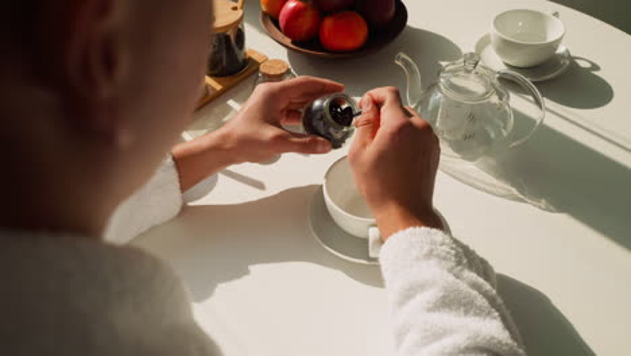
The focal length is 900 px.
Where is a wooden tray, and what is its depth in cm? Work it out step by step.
Location: (231, 81)
Opposite edges: (197, 103), (266, 55)
Size in pixels = sqrt((266 - 197)^2 + (103 - 55)^2) = 84 px
Actual size: about 11.1 cm
Depth = focal length * actual size / size in pixels = 900 * 11.1 / 84 = 118.9 cm
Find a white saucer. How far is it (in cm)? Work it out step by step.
Location: (339, 235)
Opposite edges: (309, 221), (449, 231)
Size in pixels = sqrt((449 - 309)^2 + (231 - 221)^2) = 140 px
Actual size: about 15.4 cm
Depth = focal length * actual size / size in pixels = 900 * 15.4 / 140 = 99.0 cm
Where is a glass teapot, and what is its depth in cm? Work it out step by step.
Location: (468, 105)
Opposite edges: (395, 61), (531, 134)
Size in pixels = sqrt((531 - 395)^2 + (134 - 61)^2) = 154 px
Actual size: about 18.7 cm
Depth = focal length * actual size / size in pixels = 900 * 18.7 / 154 = 109.3 cm
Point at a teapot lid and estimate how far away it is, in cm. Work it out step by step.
Location: (468, 78)
Opposite edges: (441, 73), (494, 86)
Size in pixels = sqrt((494 - 441)^2 + (86 - 73)^2) = 55 px
Actual size: about 6.5 cm
Depth = focal length * actual size / size in pixels = 900 * 6.5 / 55 = 106.4 cm
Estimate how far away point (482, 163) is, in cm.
108.1
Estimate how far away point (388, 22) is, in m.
1.246
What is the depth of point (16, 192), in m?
0.671
